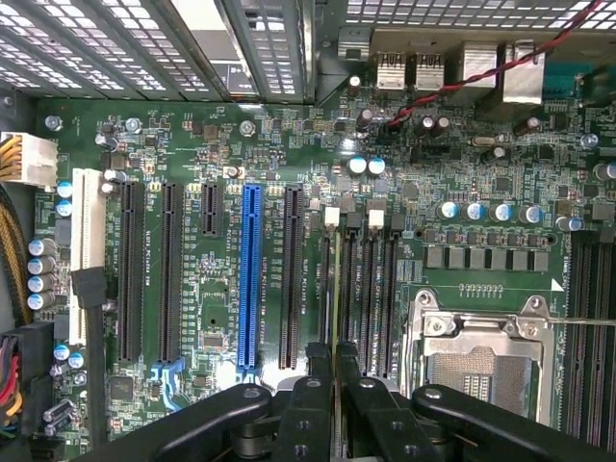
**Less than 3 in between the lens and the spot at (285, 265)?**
No

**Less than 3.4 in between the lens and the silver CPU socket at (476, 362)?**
No

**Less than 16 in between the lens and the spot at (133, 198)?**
Yes

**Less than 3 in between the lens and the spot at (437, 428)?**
No

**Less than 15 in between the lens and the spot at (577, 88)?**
Yes

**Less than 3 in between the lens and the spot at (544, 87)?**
No

